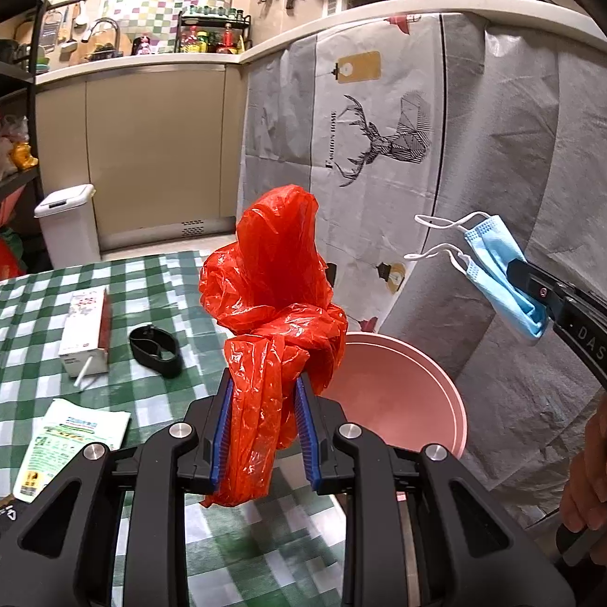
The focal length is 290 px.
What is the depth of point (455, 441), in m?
0.27
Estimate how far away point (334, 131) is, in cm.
48.9
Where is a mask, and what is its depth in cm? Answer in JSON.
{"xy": [493, 243], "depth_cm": 15.6}
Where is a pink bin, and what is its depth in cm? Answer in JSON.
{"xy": [389, 388], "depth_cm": 42.0}
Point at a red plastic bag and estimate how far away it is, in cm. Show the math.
Pixel: (264, 287)
Edges: (224, 346), (344, 344)
Apparent size = √((344 − 224)² + (346 − 344)²) = 120 px
Physical size ≈ 5.4 cm
Depth = focal length × physical size ÷ apparent size = 290 × 5.4 ÷ 120 = 13.1 cm
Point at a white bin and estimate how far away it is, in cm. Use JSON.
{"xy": [65, 215], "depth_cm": 72.0}
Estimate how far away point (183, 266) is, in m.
0.46
